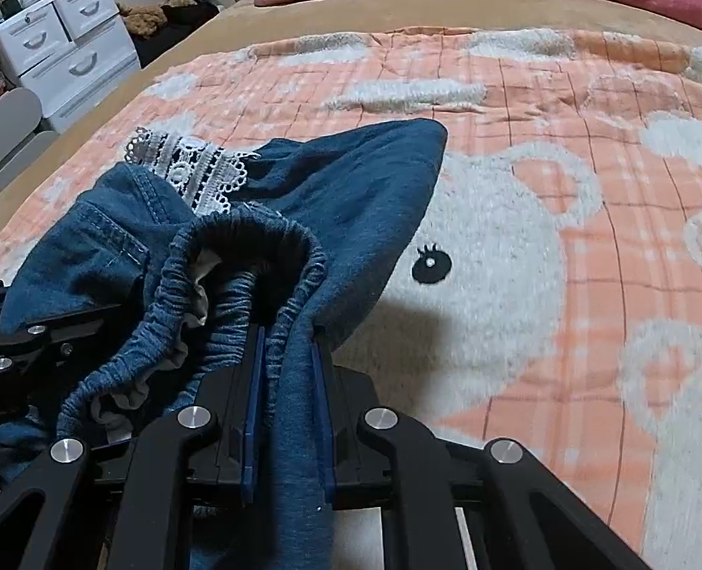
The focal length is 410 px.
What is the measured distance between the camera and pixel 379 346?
9.47 inches

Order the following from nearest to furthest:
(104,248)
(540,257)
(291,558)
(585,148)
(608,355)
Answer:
1. (291,558)
2. (104,248)
3. (608,355)
4. (540,257)
5. (585,148)

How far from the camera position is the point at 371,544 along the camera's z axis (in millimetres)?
169

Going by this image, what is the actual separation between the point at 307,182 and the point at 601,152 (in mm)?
265

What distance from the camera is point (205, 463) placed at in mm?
67

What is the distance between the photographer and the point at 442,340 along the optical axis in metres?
0.234

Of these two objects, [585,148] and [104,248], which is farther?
[585,148]

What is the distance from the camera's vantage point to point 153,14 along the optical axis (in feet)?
4.395

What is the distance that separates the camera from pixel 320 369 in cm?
10.0

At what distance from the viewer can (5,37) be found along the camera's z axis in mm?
826

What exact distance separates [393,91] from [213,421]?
1.380 feet

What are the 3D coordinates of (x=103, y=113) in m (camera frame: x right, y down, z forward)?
(-0.457, -0.317, 0.623)

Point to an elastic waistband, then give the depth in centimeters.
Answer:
[249, 258], 12.9 centimeters

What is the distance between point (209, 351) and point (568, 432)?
0.174 metres

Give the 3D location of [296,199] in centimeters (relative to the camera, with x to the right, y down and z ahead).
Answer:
(-2.5, -4.0, 18.9)

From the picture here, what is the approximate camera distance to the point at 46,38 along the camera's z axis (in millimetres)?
976

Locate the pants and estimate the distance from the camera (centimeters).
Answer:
(384,171), 16.0 centimeters

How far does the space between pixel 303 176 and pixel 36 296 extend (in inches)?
5.38

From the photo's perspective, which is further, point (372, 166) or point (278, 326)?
point (372, 166)
